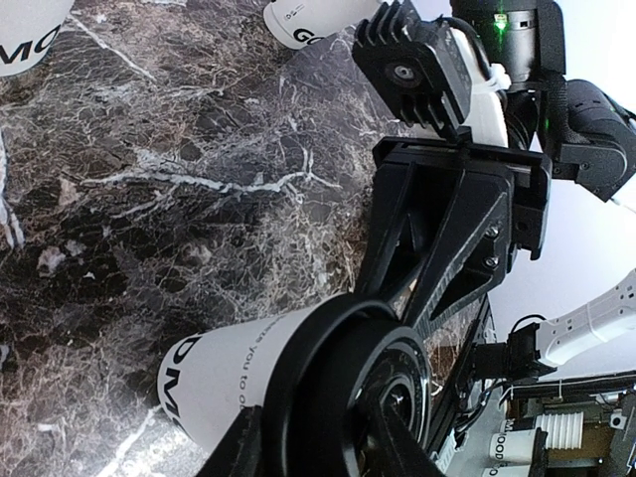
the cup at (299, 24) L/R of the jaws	left
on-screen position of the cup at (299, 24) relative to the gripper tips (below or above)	above
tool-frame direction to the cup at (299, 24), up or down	up
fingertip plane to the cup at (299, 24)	273mm
